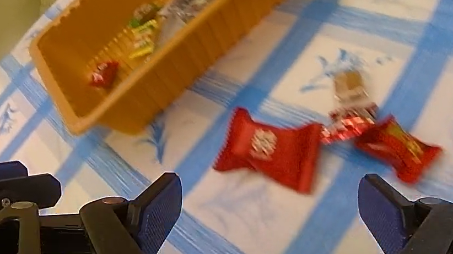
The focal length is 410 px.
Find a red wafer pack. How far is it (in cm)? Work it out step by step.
Pixel: (285, 155)
Opposite edges: (227, 136), (316, 160)
Apparent span = √((316 − 227)² + (160 − 136)²) = 92 px
Real span ≈ 6.3 cm
Depth = focal length × real span / apparent span = 410 × 6.3 / 92 = 28.1 cm
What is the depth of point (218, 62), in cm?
37.4
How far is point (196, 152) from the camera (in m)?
0.315
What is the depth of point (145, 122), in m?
0.349
